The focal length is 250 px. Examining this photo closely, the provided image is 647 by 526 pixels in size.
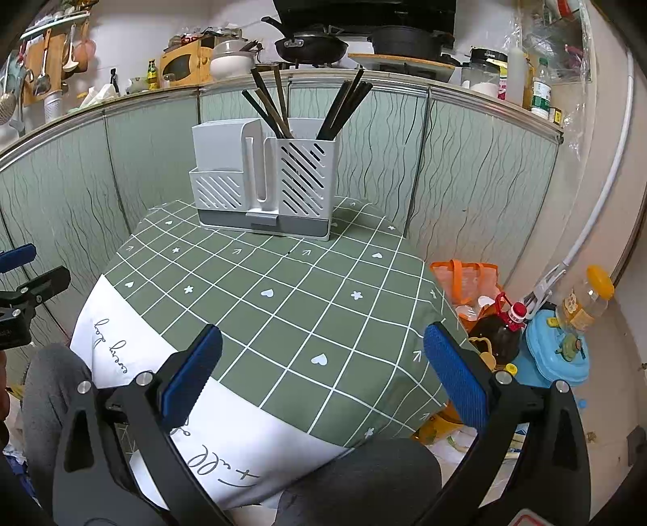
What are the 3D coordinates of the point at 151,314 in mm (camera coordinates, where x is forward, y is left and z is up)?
(256, 213, -70)

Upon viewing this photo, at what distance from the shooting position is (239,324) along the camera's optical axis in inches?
10.28

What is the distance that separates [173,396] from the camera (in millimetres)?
62

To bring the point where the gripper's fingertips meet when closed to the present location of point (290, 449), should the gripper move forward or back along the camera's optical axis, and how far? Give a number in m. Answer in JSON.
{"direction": "forward", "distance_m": 0.033}

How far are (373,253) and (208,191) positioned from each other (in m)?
0.287

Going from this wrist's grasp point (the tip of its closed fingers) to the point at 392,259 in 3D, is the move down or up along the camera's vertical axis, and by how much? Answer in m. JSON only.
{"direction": "up", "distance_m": 0.036}

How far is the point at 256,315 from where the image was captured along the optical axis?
0.273m

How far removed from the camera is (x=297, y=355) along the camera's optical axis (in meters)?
0.237

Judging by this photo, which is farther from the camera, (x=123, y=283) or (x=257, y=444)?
(x=123, y=283)

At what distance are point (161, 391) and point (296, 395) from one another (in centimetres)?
16.4

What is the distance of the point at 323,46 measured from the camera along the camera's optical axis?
2.407ft

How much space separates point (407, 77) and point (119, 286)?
2.712 feet

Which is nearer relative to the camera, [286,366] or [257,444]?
[257,444]

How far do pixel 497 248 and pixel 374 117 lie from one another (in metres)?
0.584

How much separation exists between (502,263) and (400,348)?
2.355ft

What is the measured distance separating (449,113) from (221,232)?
65.5 centimetres

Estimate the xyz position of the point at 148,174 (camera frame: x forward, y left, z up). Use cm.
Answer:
(74.5, 65.8, 32.3)

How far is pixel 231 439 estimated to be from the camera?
0.159 m

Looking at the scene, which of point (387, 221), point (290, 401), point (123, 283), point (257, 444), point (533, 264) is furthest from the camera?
point (533, 264)

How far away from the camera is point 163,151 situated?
0.772 meters

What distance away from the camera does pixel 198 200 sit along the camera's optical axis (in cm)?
38.5

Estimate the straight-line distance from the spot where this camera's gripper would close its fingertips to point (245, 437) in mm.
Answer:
135

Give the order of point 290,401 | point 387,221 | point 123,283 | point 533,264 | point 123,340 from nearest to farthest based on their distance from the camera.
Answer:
point 290,401, point 123,340, point 123,283, point 387,221, point 533,264

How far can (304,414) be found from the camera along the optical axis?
0.186 metres

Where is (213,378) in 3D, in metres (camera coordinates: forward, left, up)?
(0.206, 0.104, -0.116)

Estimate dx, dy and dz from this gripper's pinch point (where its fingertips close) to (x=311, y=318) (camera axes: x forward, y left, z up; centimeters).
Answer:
(14.6, 1.1, -3.0)

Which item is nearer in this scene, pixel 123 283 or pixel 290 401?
pixel 290 401
